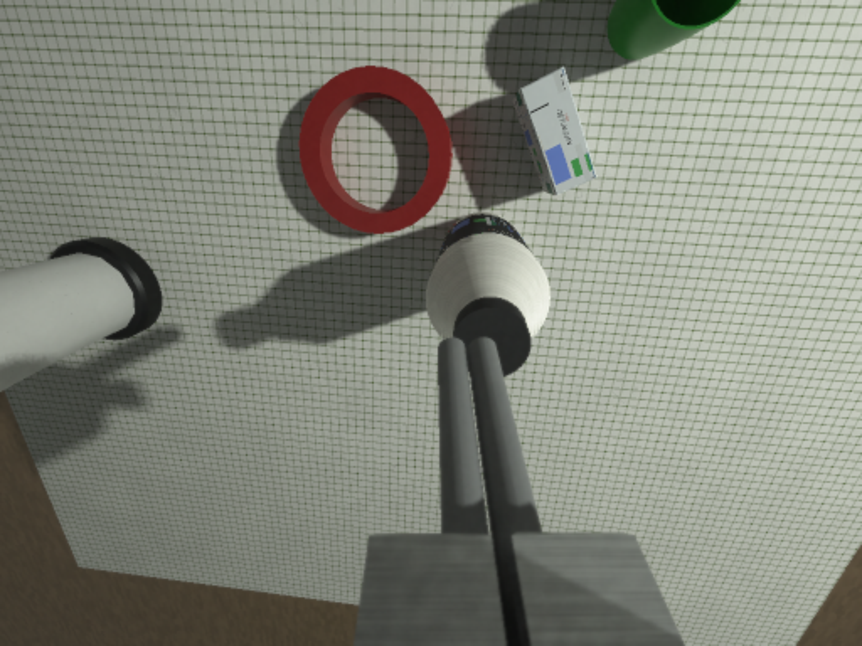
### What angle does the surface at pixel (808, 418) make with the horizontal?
roughly 0 deg

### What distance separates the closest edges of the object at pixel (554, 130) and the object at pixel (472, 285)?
roughly 32 mm

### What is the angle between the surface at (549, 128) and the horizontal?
roughly 0 deg

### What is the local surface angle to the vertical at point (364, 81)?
roughly 90 deg

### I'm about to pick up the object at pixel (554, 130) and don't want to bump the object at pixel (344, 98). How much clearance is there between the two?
roughly 47 mm

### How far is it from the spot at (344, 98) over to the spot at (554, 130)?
roughly 136 mm

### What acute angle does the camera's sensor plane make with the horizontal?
roughly 23 deg

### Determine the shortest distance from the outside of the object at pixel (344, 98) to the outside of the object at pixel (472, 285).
roughly 20 mm

